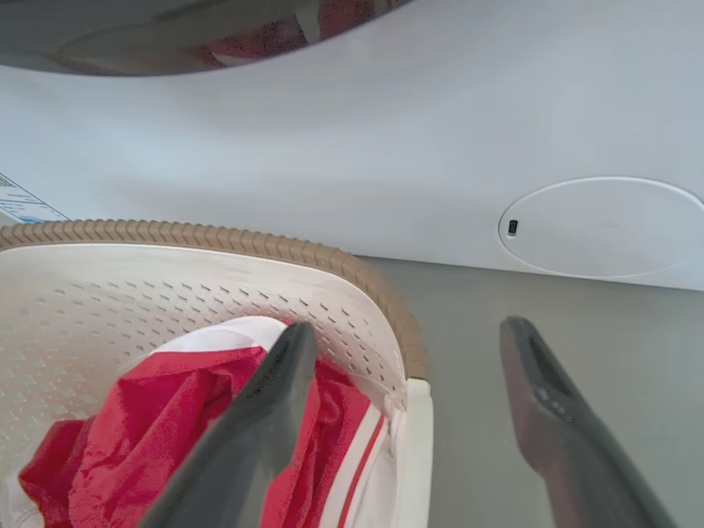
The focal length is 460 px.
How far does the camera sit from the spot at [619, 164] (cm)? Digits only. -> 22.2
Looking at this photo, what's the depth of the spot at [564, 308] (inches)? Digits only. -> 12.9
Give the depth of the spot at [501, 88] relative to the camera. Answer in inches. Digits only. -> 7.6
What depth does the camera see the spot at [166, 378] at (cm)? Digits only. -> 27.2
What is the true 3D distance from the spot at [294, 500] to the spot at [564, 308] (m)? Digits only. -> 0.224
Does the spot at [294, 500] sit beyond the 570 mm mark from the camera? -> Nope.
